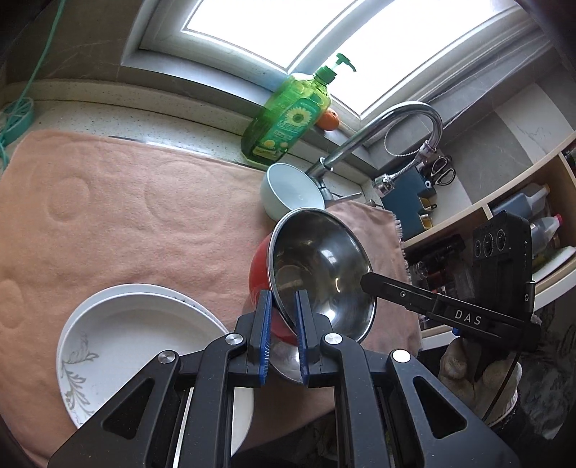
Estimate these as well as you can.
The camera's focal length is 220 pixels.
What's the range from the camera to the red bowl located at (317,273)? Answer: 8in or so.
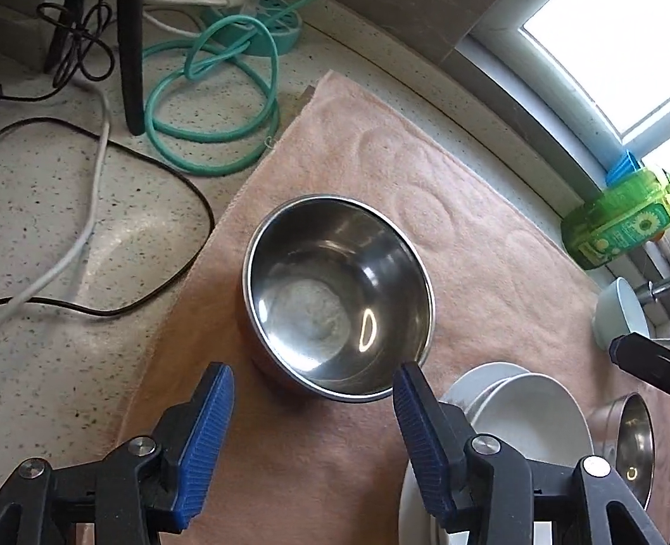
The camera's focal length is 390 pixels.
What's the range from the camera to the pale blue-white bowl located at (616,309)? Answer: 15in or so.
